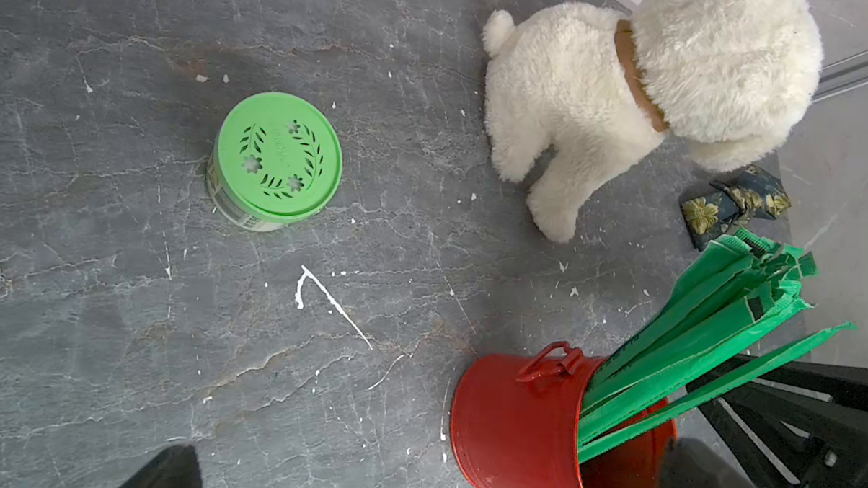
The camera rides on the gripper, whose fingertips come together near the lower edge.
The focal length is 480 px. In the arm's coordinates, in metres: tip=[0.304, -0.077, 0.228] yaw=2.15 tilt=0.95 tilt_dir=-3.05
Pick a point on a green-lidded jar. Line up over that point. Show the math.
Green-lidded jar: at (277, 153)
Spot straight below the gripper: (217, 416)
Offset right in the image ≈ 0.003 m
Offset up in the image ≈ 0.125 m
Image right, in the arm's axes = (cos(yaw), sin(yaw)) = (cos(2.15), sin(2.15)) = (-0.547, 0.837)
Image up, in the arm's axes = (-sin(yaw), cos(yaw)) = (-0.837, -0.547)
Move = offset right × image right + offset up × image up = 0.003 × (-0.547, 0.837) + 0.125 × (-0.837, -0.547) = (-0.106, -0.066) m
Target = tip + move = (0.304, -0.077) + (-0.106, -0.066) = (0.198, -0.143) m
Length of the move = √((-0.106)² + (-0.066)²) = 0.125 m
Lined up before moving (within 0.02 m)? 0.125 ≥ 0.02, so no
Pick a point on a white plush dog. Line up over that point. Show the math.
White plush dog: at (724, 32)
Spot straight below the gripper: (217, 416)
Offset right in the image ≈ 0.231 m
Offset up in the image ≈ 0.206 m
Image right, in the arm's axes = (cos(yaw), sin(yaw)) = (cos(2.15), sin(2.15)) = (-0.547, 0.837)
Image up, in the arm's axes = (-sin(yaw), cos(yaw)) = (-0.837, -0.547)
Move = offset right × image right + offset up × image up = 0.231 × (-0.547, 0.837) + 0.206 × (-0.837, -0.547) = (-0.299, 0.081) m
Target = tip + move = (0.304, -0.077) + (-0.299, 0.081) = (0.005, 0.004) m
Length of the move = √((-0.299)² + 0.081²) = 0.310 m
Lined up before moving (within 0.02 m)? 0.310 ≥ 0.02, so no
